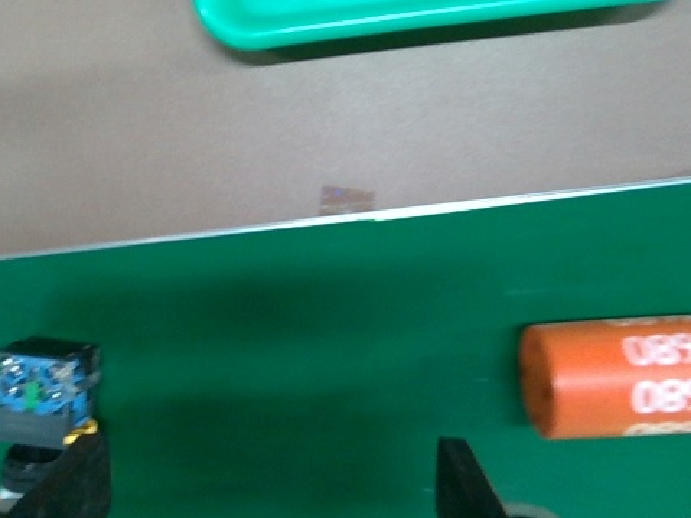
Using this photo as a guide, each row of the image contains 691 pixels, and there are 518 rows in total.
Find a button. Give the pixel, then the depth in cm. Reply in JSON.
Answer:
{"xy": [42, 398], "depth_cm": 22.4}

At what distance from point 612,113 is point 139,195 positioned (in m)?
0.26

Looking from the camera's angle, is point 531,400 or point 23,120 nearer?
point 531,400

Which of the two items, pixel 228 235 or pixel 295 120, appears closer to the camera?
pixel 228 235

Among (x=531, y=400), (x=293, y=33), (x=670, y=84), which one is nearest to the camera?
(x=531, y=400)

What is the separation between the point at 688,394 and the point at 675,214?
0.07 metres

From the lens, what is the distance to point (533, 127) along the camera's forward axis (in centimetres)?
30.1

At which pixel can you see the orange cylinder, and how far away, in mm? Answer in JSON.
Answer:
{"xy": [647, 375], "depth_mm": 217}

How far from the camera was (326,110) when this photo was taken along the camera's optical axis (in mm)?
301

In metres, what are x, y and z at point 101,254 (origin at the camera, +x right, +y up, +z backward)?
(-0.108, 0.002, -0.242)

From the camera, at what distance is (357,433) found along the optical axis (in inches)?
9.90

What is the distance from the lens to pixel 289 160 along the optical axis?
30.5cm

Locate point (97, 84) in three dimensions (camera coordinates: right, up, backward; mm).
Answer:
(-138, 97, -300)

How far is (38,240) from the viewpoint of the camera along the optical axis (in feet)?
1.02

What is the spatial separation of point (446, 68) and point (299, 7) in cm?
8.5

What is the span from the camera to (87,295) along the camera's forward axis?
244mm

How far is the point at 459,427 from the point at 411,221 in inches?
3.70

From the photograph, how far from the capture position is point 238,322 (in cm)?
24.5

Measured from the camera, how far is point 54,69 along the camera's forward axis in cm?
29.9
